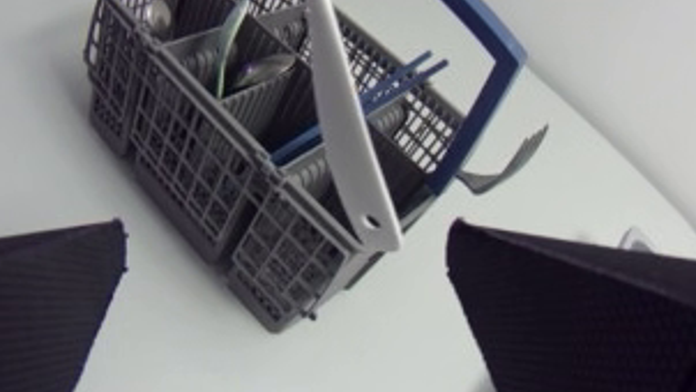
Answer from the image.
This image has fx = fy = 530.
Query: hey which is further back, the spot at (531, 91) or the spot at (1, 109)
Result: the spot at (531, 91)
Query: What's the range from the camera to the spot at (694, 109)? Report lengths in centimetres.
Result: ~61.9 cm
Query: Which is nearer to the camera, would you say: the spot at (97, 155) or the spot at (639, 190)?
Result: the spot at (97, 155)
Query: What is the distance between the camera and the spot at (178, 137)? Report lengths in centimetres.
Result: ~27.6 cm
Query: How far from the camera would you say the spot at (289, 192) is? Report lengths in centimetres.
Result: ~24.2 cm
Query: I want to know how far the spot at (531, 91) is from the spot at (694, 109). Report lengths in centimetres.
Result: ~25.1 cm
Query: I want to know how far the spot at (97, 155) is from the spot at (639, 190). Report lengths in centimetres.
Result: ~66.1 cm
